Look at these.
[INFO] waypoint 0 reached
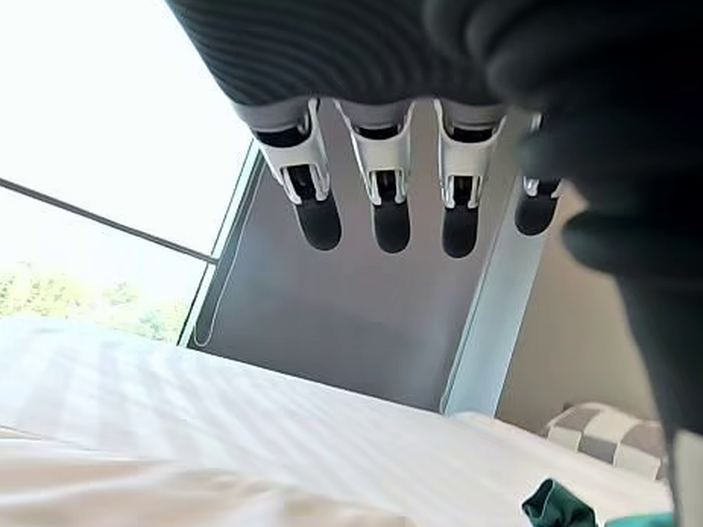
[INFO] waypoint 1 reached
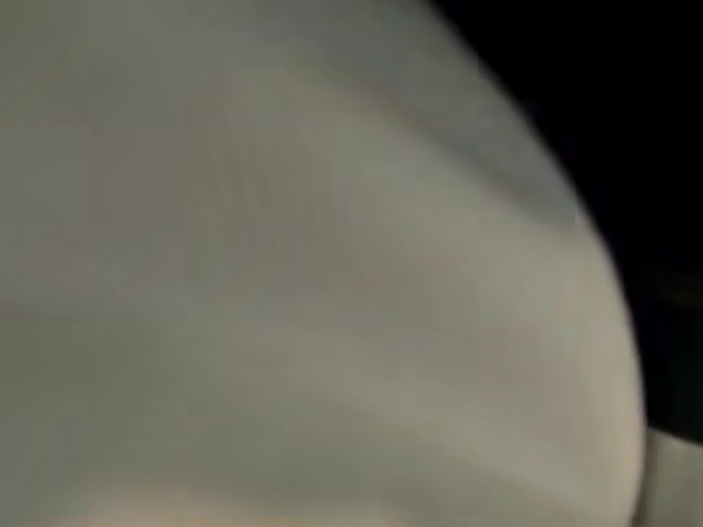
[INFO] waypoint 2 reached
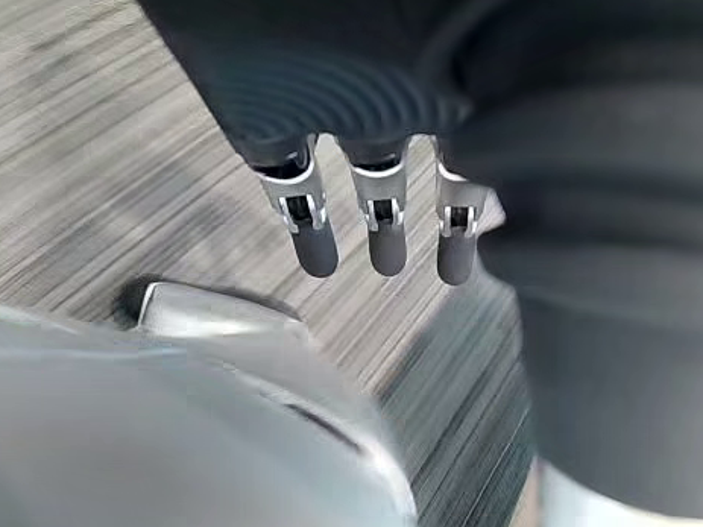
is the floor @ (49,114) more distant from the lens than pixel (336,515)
yep
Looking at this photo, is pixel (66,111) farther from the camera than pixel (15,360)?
yep
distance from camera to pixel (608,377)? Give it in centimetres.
6cm
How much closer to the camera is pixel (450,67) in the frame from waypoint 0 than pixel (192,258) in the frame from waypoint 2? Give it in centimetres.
59cm
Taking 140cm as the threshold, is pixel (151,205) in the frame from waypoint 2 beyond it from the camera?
nope
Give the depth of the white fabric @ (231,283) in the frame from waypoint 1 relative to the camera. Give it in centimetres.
9cm
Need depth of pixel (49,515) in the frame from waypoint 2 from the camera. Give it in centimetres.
12cm
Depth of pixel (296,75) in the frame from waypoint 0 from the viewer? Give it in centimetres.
10cm
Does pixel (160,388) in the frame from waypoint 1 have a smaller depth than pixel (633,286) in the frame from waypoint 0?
nope
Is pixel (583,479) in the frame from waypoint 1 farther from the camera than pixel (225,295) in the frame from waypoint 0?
nope
